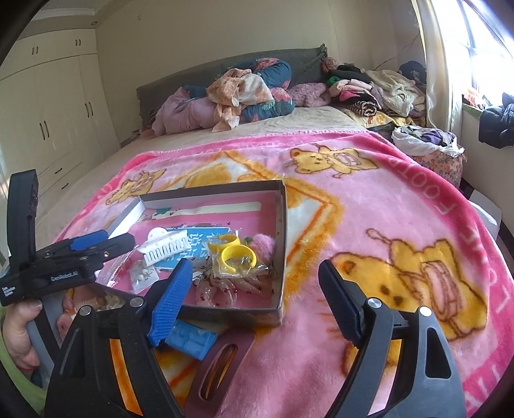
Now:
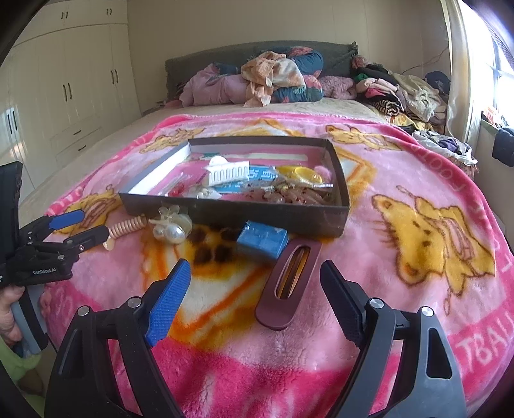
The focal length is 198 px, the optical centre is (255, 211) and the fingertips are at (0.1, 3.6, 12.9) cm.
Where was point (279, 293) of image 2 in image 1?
[206, 392]
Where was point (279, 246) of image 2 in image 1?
[203, 349]
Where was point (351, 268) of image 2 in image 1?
[284, 368]
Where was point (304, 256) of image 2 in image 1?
[232, 354]
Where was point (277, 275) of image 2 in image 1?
[202, 375]
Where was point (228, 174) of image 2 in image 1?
[166, 250]
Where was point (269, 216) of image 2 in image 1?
[194, 315]
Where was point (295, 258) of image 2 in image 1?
[223, 357]
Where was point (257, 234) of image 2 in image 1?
[182, 336]
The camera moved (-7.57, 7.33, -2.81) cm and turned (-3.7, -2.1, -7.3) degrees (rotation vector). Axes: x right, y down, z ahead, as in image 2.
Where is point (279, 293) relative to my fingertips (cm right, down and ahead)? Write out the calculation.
Same point in image 1: (206, 392)
Lens distortion: too large to triangulate
Depth ~ 14.5 cm
Right of the camera ~ 2.0 cm
Down from the camera ~ 6.5 cm
Offset = (right, down, depth) - fingertips = (2.0, 6.5, 14.5) - (0.1, 3.6, 12.9) = (1.9, 2.9, 1.6) cm
Would the fingertips close on that exact spot? no
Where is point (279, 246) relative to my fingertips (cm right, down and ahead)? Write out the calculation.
Same point in image 1: (203, 349)
Lens distortion: too large to triangulate
Depth ~ 17.2 cm
Right of the camera = (x - centre x) * depth / focal length = (279 - 255) * 17.2 / 198 = 2.1 cm
Down from the camera = (y - centre y) * depth / focal length = (246 - 211) * 17.2 / 198 = 3.0 cm
Offset = (right, down, depth) - fingertips = (2.1, 3.0, 17.2) - (0.1, 3.6, 12.9) = (2.0, -0.6, 4.3) cm
Would the fingertips close on that exact spot? no
